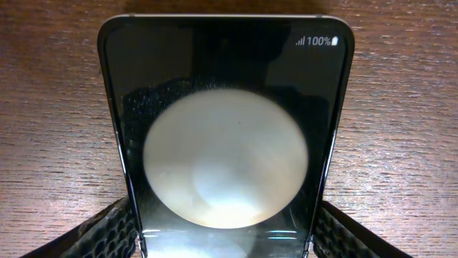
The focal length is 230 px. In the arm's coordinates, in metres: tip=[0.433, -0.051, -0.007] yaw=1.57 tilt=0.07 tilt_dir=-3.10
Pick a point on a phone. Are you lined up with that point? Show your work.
Phone: at (227, 71)
Going straight down, the gripper lands at: (227, 211)
Error right in the image: about 0.000 m
Error up in the image: about 0.057 m
Image right, in the arm's axes = (cos(yaw), sin(yaw)) = (cos(1.57), sin(1.57)) = (0.001, 1.000)
Image up, in the arm's axes = (-sin(yaw), cos(yaw)) = (-1.000, 0.001)
Move = error right * image right + error up * image up = 0.000 * (0.001, 1.000) + 0.057 * (-1.000, 0.001) = (-0.057, 0.000) m
Target = tip + move = (0.433, -0.051) + (-0.057, 0.000) = (0.376, -0.051) m
Length of the move = sqrt((-0.057)^2 + 0.000^2) = 0.057 m
Lined up (within 0.02 m)? 0.057 >= 0.02, so no
